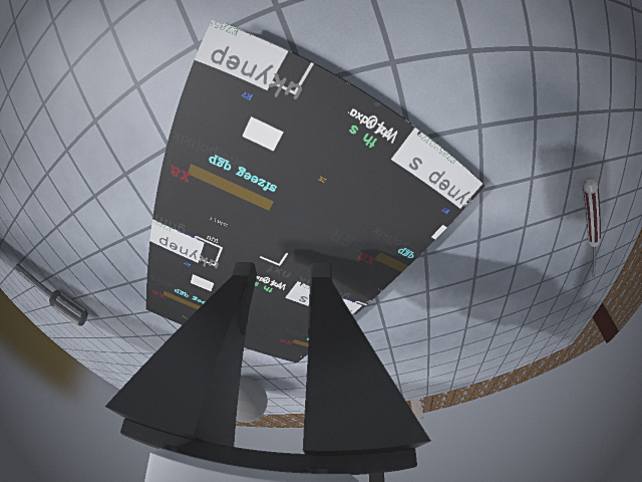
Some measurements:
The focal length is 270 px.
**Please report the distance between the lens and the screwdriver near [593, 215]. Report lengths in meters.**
Roughly 0.125 meters.

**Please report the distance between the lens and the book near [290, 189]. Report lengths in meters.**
Roughly 0.118 meters.

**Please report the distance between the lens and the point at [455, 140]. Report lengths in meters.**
Roughly 0.115 meters.

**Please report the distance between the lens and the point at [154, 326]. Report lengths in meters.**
Roughly 0.228 meters.

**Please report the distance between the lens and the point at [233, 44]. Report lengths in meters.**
Roughly 0.078 meters.

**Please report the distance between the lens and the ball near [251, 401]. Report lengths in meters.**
Roughly 0.254 meters.

